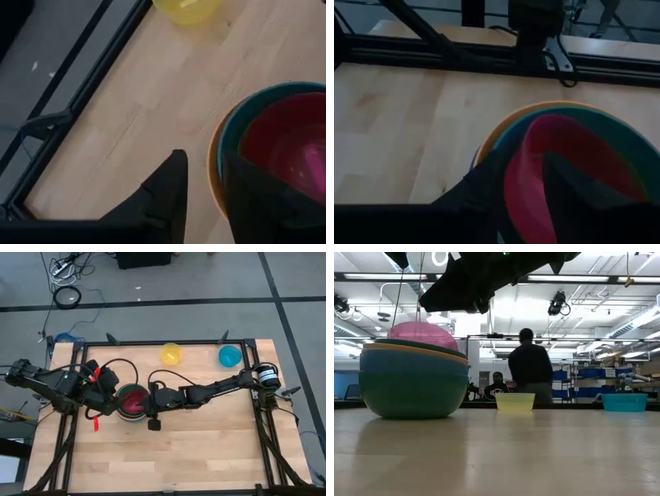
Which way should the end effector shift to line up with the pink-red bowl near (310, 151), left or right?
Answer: right
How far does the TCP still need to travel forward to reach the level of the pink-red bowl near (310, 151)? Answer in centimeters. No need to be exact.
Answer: 17
